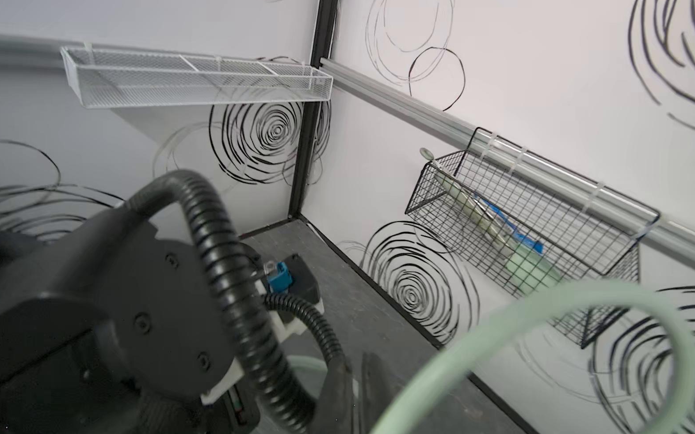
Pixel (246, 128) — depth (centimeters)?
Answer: Its depth is about 69.4 cm.
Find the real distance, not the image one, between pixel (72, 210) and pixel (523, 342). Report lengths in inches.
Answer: Best guess: 34.0 in.
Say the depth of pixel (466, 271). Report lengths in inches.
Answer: That's 24.9 in.
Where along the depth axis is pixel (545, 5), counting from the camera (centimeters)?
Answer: 41.6 cm.
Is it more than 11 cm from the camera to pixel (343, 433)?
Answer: no
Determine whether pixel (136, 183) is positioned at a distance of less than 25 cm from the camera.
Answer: no
